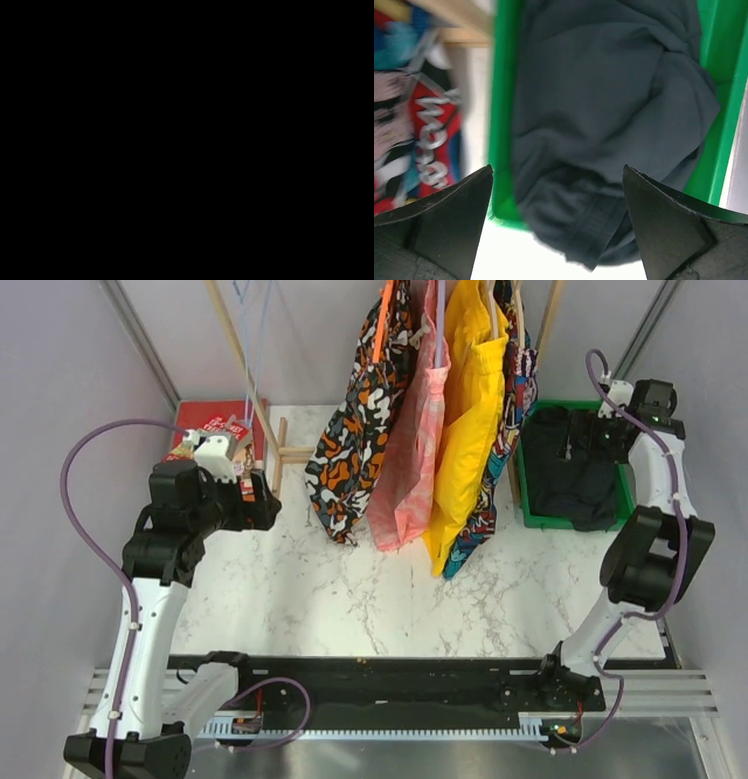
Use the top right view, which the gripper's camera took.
Measured point to point, the surface at <598, 171> and the surface at <630, 162> are 1.4 inches apart.
From where the picture was taken, the bin at <503, 105> is about 10.1 inches away.
The actual distance between the shorts at <607, 99> and the bin at <503, 105> is close to 4.5 inches.
Looking through the camera, the surface at <548, 73> is about 10.1 inches away.
From the viewpoint of this photo, the shorts at <607, 99> are 9.8 inches away.
The camera depth at the surface at <693, 207> is 3.2 inches.
Along the camera's viewing axis, the surface at <624, 157> is 9.4 inches out.
In the real scene, the surface at <660, 55> and the surface at <615, 72> are separated by 2.0 inches, point to point.
